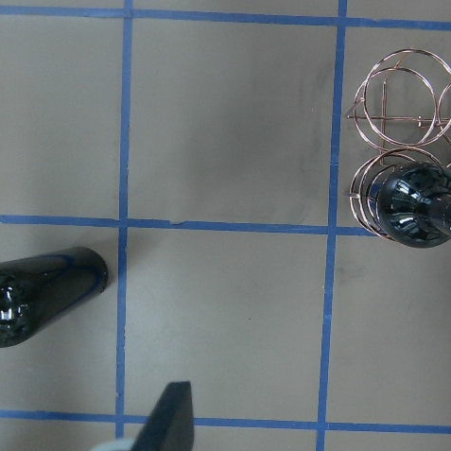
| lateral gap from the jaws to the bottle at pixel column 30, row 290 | left: 23.6 cm |
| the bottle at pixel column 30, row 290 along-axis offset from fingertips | 21.1 cm |
